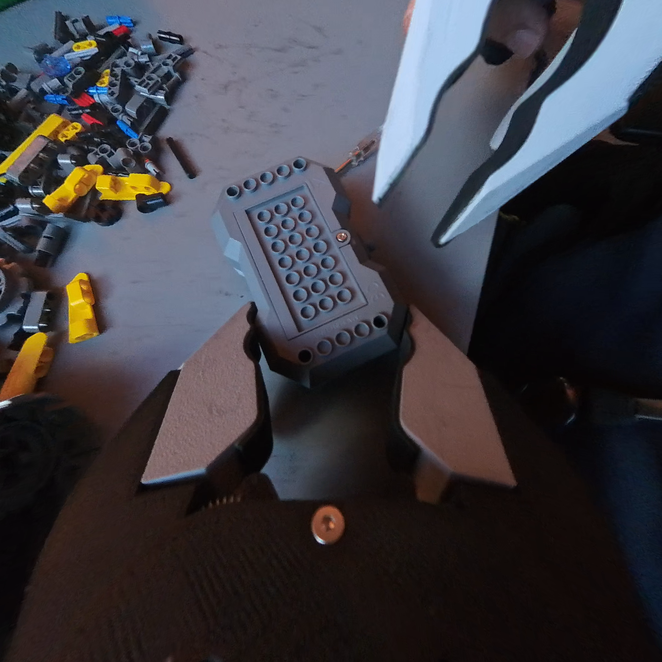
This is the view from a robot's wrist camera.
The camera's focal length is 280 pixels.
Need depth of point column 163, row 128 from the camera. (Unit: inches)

That's 7.0 in.

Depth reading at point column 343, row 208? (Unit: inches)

Its depth is about 5.1 in.

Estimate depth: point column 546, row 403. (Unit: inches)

Looks like 5.6 in.

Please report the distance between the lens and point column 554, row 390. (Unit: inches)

Roughly 5.6 in.

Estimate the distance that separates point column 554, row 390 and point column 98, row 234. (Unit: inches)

Approximately 10.4 in.

